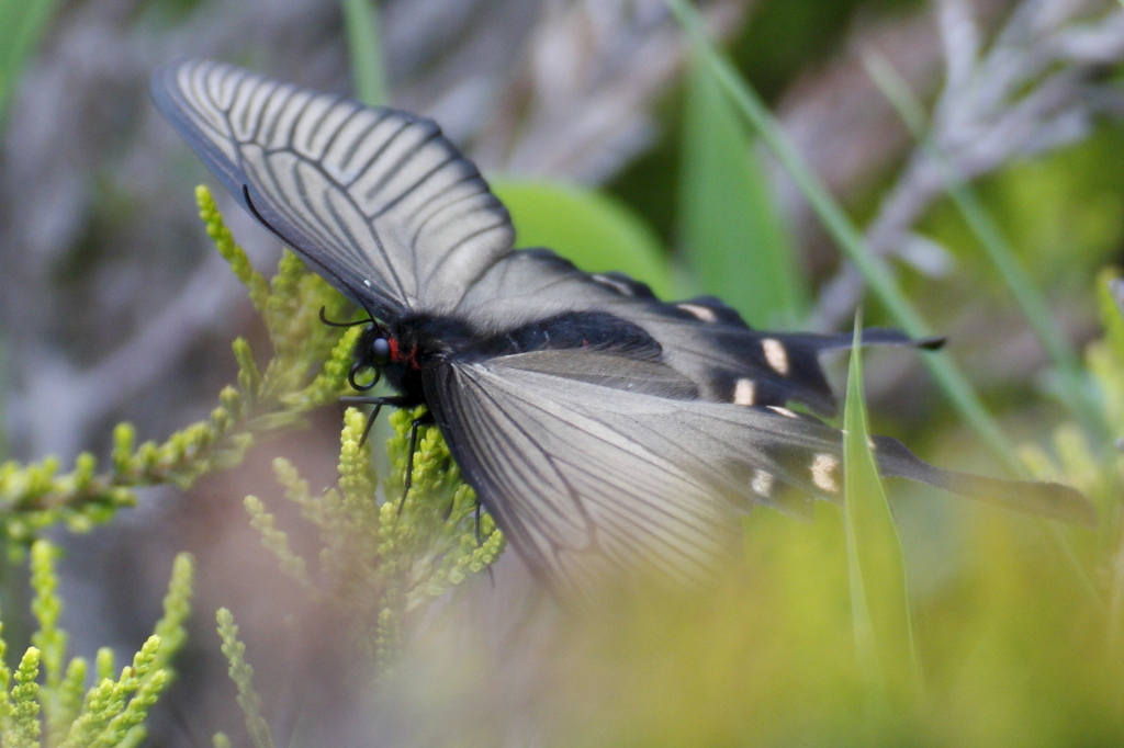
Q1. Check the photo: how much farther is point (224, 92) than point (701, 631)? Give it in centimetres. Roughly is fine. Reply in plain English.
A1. Seen from the camera, point (224, 92) lies further off than point (701, 631) by about 5 cm.

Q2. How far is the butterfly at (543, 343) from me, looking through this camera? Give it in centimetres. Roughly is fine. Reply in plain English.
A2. The butterfly at (543, 343) sits 10 cm from the camera.

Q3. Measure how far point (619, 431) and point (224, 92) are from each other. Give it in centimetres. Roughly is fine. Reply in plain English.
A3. Measured point to point, point (619, 431) and point (224, 92) are 4 cm apart.

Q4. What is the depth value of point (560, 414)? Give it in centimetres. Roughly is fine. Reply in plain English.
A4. The range from the camera to point (560, 414) is 9 cm.

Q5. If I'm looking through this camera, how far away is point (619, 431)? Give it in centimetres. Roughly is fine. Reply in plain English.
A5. From the lens, point (619, 431) is about 9 cm away.

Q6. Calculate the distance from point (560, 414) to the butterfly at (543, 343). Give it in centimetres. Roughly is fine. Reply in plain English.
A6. The distance of point (560, 414) from the butterfly at (543, 343) is about 1 cm.

